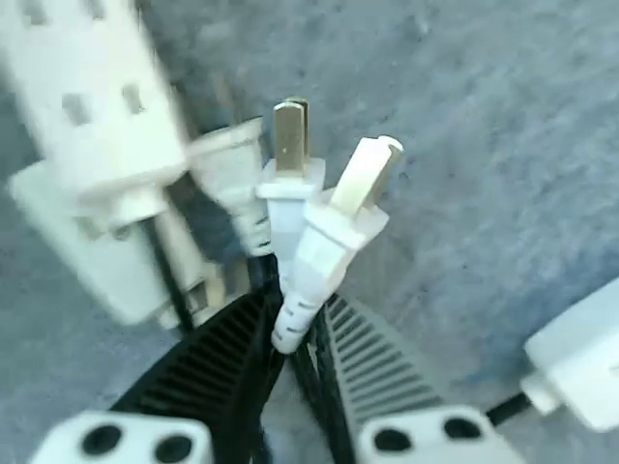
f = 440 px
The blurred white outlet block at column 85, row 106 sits 10.0 cm from the camera.
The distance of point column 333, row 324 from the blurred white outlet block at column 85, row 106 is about 7.7 cm.
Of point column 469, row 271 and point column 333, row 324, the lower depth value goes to point column 333, row 324.
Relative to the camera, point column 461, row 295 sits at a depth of 13.8 cm.
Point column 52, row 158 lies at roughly 10.0 cm from the camera.
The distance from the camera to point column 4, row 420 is 18.2 cm.
